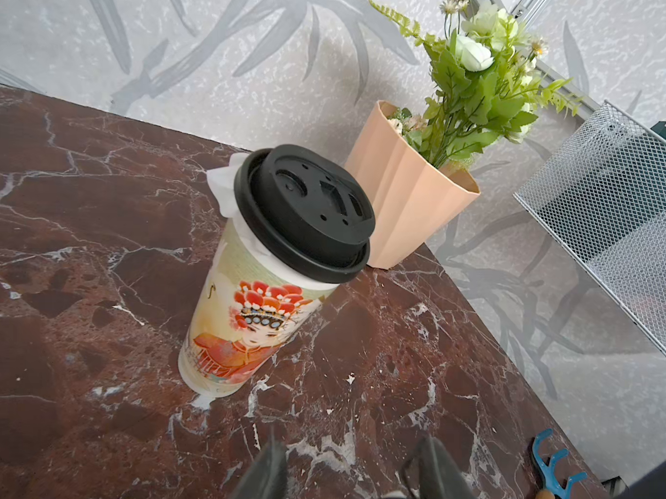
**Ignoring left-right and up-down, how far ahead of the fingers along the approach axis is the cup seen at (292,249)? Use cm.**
About 8.7 cm.

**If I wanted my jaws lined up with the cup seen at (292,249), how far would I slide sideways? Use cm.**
Left 2.8 cm.

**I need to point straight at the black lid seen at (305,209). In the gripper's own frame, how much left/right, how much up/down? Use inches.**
Left 0.9 in, then up 1.6 in.

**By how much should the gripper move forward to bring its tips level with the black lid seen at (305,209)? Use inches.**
About 4.1 in.

